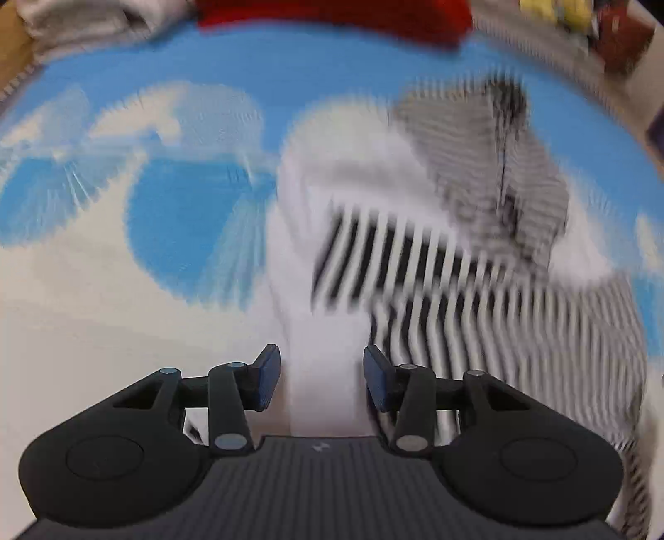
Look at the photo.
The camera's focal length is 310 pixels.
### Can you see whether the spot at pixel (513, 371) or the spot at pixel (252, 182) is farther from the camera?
Farther: the spot at pixel (252, 182)

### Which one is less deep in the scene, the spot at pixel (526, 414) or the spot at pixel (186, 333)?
That would be the spot at pixel (526, 414).

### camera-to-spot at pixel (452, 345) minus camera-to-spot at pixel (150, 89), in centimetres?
Estimated -13.0cm.

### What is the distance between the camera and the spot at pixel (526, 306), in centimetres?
24.5cm.

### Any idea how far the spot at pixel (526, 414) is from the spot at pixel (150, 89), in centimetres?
Estimated: 54.0cm.

